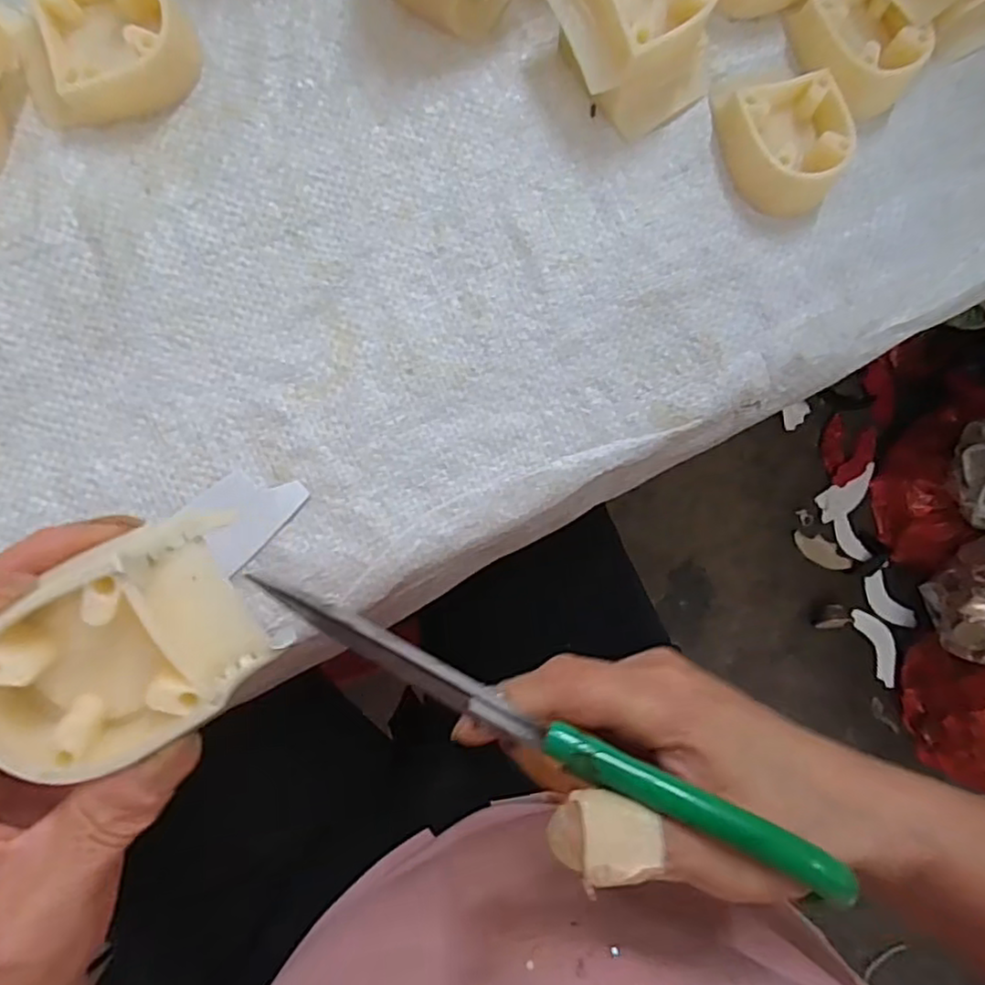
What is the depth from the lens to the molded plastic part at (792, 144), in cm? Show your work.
Edges: (782, 79), (782, 218)
Actual span parallel to the image plane ≈ 5.9 cm
Span in the image = 218 - 79 = 139 px
Focal length ≈ 650 px
Distance from the camera = focal length · actual span / span in the image = 650 · 5.9 / 139 = 27.6 cm
